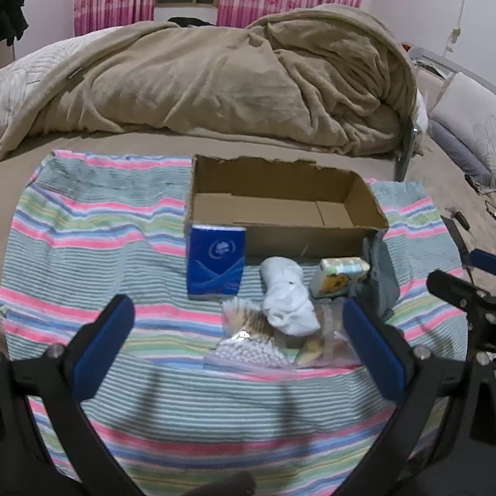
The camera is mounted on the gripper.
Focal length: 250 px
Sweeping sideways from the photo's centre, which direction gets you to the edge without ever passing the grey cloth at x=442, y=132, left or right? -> left
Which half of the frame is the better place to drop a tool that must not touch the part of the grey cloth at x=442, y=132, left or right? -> left
